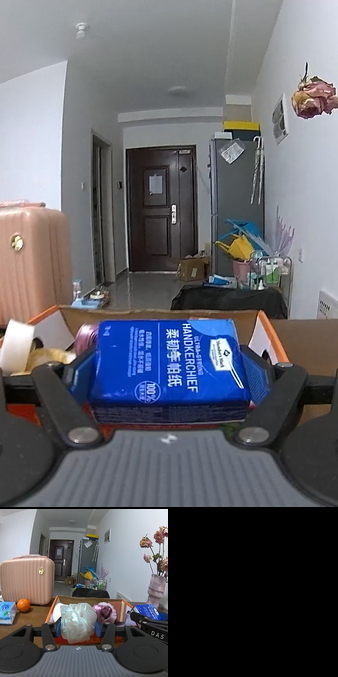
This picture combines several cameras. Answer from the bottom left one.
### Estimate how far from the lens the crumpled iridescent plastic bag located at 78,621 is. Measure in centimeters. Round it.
about 12 centimeters

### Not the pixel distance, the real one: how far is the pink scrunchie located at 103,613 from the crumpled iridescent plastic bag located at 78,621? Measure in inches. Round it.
about 7 inches

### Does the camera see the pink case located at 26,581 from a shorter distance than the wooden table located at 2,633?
no

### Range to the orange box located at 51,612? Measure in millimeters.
about 271 millimeters

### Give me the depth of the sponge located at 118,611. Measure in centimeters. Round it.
about 32 centimeters

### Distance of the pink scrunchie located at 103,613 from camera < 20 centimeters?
no

